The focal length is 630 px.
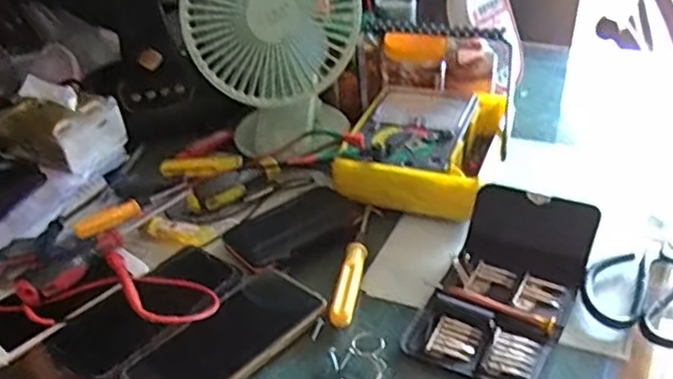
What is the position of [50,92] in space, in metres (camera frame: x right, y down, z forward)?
(-0.350, -0.117, 0.778)

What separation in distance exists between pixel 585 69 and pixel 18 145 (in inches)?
40.82

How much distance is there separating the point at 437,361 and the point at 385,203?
0.185 meters

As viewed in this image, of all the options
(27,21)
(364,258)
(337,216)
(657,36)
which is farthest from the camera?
(657,36)

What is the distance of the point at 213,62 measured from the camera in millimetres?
629

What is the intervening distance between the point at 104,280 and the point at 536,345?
1.187 feet

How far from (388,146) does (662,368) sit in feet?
3.062

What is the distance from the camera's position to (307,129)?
71.9cm

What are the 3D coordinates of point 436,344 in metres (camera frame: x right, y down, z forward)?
(0.076, 0.119, 0.477)

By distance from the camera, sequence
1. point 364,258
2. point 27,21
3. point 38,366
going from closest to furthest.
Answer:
point 364,258, point 38,366, point 27,21

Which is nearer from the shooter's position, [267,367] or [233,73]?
[267,367]

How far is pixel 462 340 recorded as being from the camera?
0.478 metres

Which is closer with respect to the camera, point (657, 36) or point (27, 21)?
point (27, 21)

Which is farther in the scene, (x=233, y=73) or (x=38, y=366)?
(x=38, y=366)

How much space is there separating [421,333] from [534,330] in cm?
8.9

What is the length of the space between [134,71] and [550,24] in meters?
0.821

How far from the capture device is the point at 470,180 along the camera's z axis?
587 millimetres

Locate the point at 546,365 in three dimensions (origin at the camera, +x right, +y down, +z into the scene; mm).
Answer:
(155, 131, 464)

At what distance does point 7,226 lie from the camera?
24.04 inches

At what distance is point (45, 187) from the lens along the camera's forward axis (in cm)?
65.9

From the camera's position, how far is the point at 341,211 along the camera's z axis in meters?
0.624

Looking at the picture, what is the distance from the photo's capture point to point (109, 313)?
21.17 inches

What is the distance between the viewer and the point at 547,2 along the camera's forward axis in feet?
4.148
